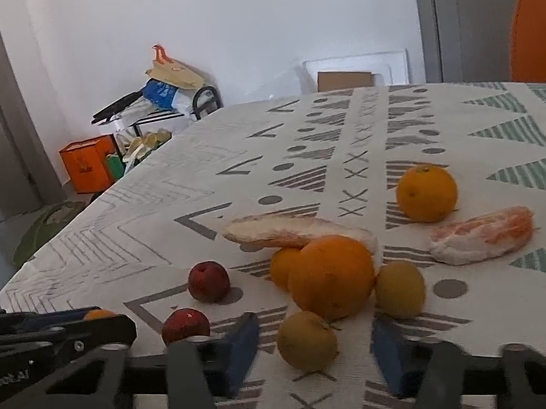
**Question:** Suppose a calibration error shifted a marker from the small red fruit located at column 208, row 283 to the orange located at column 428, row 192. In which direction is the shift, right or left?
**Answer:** right

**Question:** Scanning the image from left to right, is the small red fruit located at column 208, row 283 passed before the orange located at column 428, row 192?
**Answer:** yes

